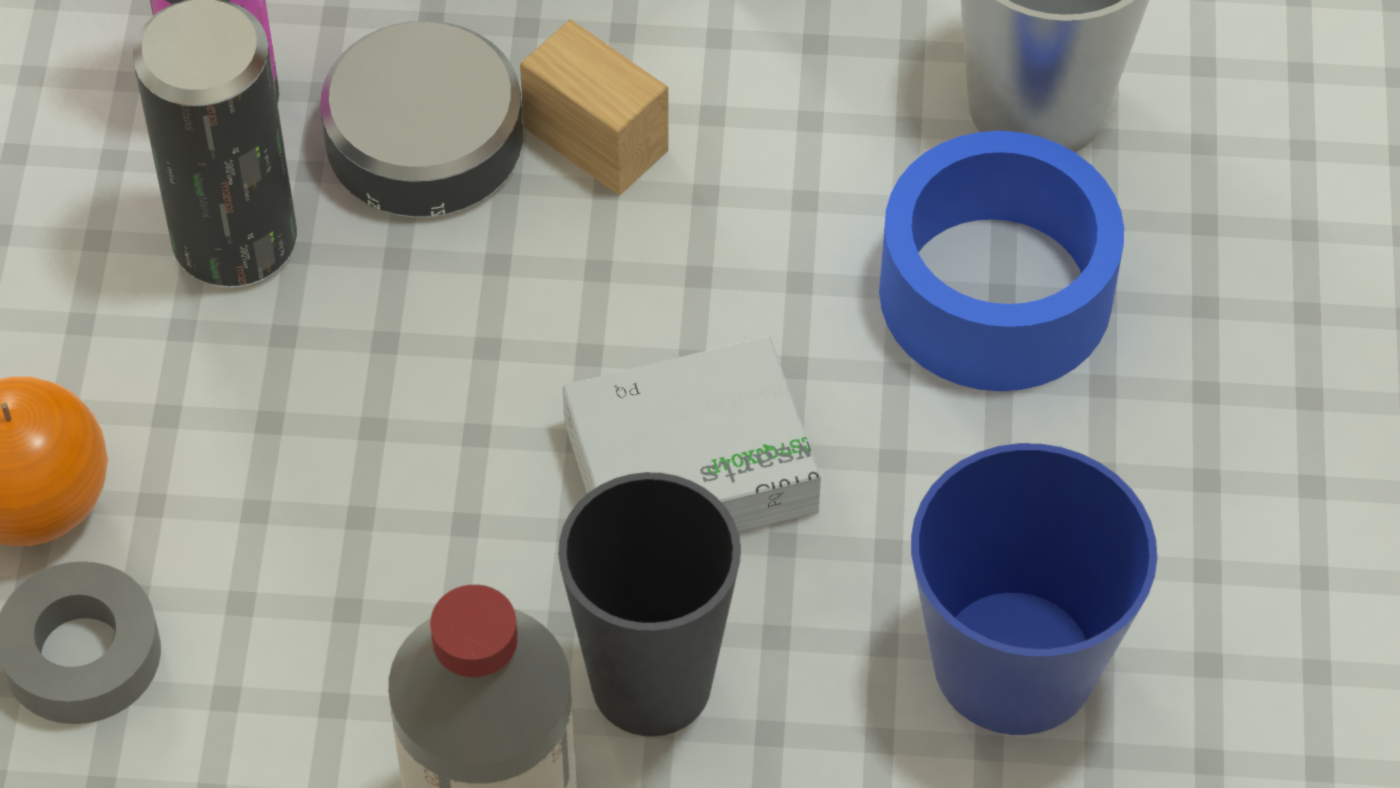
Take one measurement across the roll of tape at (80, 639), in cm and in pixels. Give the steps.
Actual size ≈ 6.5 cm
Opposite edges: (80, 561), (80, 723)
Size in pixels = 723 - 561 = 162 px
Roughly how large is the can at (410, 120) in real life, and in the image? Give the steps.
Actual size ≈ 8.4 cm
Opposite edges: (324, 133), (521, 105)
Size in pixels = √((521 - 324)² + (133 - 105)²) = 199 px
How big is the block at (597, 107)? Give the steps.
Actual size ≈ 7.3 cm
Opposite edges: (526, 57), (662, 154)
Size in pixels = √((662 - 526)² + (154 - 57)²) = 167 px
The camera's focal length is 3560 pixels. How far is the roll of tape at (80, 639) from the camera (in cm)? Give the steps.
Distance = focal length · actual size / size in pixels = 3560 · 6.5 / 162 = 142.8 cm
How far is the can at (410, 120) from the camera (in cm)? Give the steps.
Distance = focal length · actual size / size in pixels = 3560 · 8.4 / 199 = 150.3 cm
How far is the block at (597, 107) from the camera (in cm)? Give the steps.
Distance = focal length · actual size / size in pixels = 3560 · 7.3 / 167 = 155.6 cm
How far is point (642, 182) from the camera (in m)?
1.52
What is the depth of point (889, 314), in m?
1.48
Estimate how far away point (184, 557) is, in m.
1.42
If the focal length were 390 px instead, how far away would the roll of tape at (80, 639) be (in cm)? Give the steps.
Distance = focal length · actual size / size in pixels = 390 · 6.5 / 162 = 15.6 cm
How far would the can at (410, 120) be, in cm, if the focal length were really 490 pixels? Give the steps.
Distance = focal length · actual size / size in pixels = 490 · 8.4 / 199 = 20.7 cm
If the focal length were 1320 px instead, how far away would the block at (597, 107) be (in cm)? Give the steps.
Distance = focal length · actual size / size in pixels = 1320 · 7.3 / 167 = 57.7 cm
